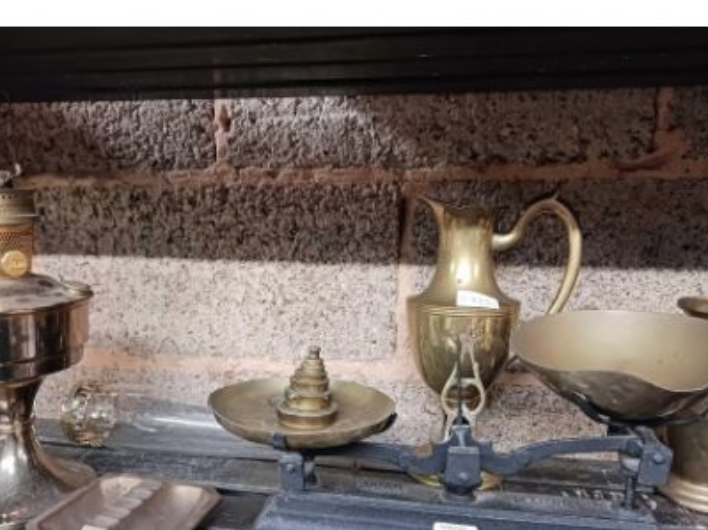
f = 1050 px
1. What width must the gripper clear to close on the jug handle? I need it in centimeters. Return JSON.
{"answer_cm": 8.7}
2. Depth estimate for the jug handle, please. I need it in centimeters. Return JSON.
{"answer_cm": 104.7}
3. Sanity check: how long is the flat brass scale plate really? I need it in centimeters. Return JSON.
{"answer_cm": 17.3}
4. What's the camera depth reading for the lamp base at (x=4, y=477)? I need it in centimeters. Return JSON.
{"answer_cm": 103.0}
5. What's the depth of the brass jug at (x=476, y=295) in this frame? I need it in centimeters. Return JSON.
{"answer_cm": 103.1}
